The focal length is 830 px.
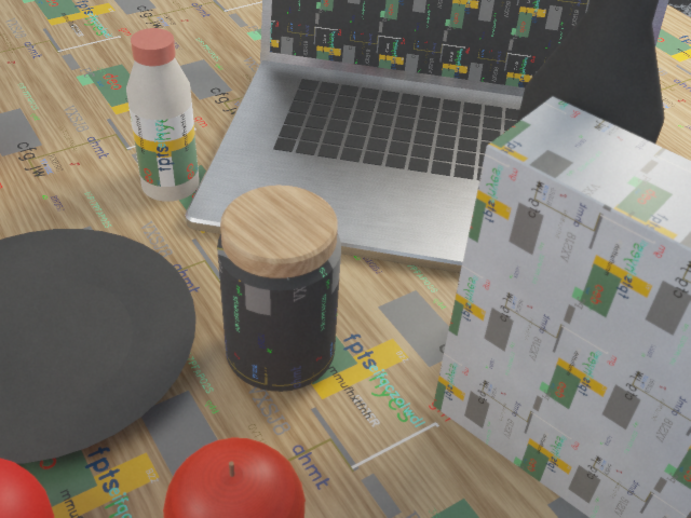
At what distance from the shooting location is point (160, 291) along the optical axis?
1.882 feet

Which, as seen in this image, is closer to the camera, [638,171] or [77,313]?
[638,171]

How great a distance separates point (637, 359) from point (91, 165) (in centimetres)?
47.4

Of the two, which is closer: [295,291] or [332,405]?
[295,291]

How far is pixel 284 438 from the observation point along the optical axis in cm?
50.7

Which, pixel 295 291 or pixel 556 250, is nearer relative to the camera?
pixel 556 250

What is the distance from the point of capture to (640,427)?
413 millimetres

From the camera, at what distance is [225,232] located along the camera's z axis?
463 mm

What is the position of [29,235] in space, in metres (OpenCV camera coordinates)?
(-0.230, -0.017, 0.604)

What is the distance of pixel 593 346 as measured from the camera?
0.406 metres

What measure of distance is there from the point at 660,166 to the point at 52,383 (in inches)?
14.92

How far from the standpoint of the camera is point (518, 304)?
427 mm

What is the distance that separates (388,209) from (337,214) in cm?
4.0

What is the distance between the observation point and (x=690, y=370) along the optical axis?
1.223 feet

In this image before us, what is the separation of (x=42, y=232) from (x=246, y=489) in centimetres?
29.5

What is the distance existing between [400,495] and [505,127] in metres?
0.372

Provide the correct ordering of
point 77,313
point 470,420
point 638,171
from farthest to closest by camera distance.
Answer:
point 77,313, point 470,420, point 638,171

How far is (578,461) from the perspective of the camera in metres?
0.459

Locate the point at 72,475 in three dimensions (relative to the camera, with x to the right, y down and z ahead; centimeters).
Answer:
(-15.9, 12.6, 48.3)

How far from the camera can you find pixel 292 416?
20.45 inches

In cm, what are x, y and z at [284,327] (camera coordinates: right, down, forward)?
(-3.6, 4.0, 48.2)

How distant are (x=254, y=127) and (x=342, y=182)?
0.342 feet

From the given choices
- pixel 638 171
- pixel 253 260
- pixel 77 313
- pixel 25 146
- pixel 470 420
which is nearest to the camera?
pixel 638 171
